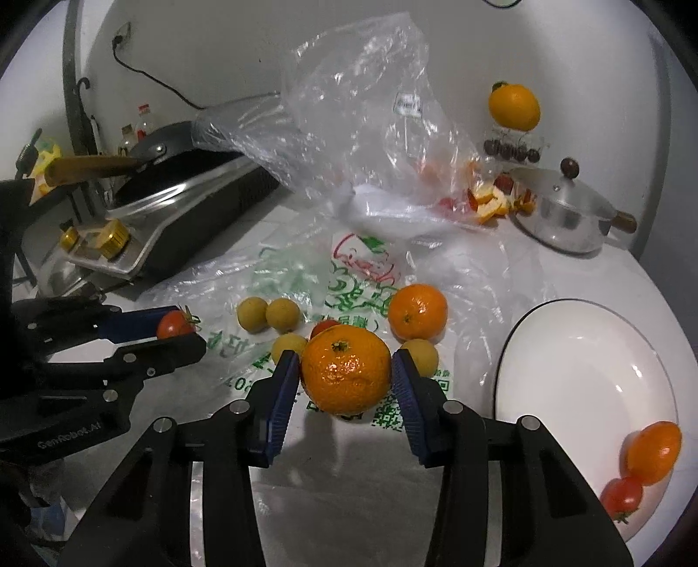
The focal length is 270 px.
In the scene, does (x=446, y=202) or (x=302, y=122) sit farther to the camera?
(x=446, y=202)

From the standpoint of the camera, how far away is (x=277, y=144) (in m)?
0.330

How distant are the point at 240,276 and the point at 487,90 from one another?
1.849 ft

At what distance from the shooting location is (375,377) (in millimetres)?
108

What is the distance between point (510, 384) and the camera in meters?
0.118

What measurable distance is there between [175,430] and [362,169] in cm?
27.5

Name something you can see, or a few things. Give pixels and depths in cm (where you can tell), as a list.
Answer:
- lidded steel pot (567,218): 22.2 cm
- tomato (622,499)
- orange (514,106): 29.8 cm
- crumpled clear bag (349,130)
- white plate (584,384)

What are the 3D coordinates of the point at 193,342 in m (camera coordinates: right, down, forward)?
(-0.082, 0.031, 0.128)

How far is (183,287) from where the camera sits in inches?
7.99

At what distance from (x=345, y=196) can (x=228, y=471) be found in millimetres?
190

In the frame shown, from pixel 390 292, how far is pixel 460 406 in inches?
5.91

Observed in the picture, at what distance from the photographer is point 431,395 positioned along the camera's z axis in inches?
3.28

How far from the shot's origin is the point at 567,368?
13.2 centimetres

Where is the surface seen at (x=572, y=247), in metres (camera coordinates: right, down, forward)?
(0.275, -0.046, 0.236)

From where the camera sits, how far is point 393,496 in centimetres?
10.4

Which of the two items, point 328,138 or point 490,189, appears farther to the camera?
point 490,189

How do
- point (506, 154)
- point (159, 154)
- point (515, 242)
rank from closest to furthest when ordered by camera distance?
point (515, 242), point (159, 154), point (506, 154)

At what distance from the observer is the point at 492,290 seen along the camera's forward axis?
18.2 centimetres
